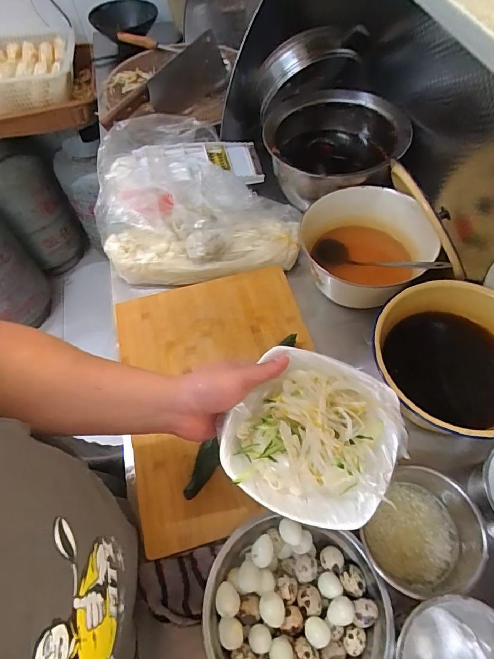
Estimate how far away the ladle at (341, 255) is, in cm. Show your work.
Opposite edges: (312, 258), (447, 262)
True size: about 22.9 cm
Size in pixels = sqrt((447 - 312)^2 + (262 - 258)^2) = 135 px
Focal length: about 400 px
Distance = focal length * true size / size in pixels = 400 * 22.9 / 135 = 67.9 cm
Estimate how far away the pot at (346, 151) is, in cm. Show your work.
Opposite edges: (274, 174), (404, 112)
True size: about 27.9 cm
Size in pixels = sqrt((404 - 274)^2 + (174 - 112)^2) = 144 px
Distance = focal length * true size / size in pixels = 400 * 27.9 / 144 = 77.5 cm
